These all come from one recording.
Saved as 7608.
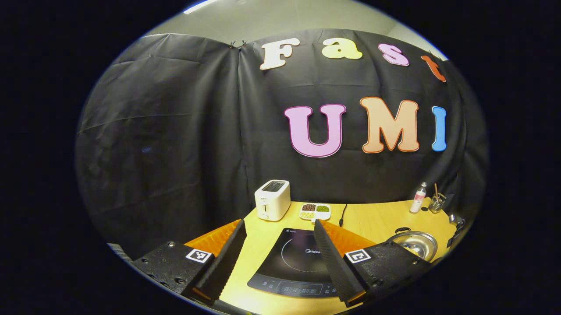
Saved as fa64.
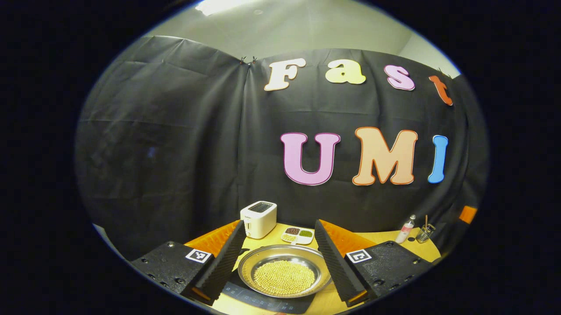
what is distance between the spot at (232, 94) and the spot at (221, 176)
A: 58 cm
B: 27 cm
A
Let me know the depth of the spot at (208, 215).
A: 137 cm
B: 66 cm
B
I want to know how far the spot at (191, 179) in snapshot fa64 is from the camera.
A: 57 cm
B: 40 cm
A
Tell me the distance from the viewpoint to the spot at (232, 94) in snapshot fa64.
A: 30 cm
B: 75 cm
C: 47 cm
B
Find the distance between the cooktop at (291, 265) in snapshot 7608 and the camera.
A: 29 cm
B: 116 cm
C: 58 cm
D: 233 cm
A
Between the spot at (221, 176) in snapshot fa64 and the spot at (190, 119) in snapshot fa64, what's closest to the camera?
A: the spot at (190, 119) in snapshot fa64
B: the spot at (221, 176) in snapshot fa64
A
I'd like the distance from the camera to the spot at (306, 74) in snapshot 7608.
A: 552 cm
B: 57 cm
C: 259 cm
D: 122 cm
B
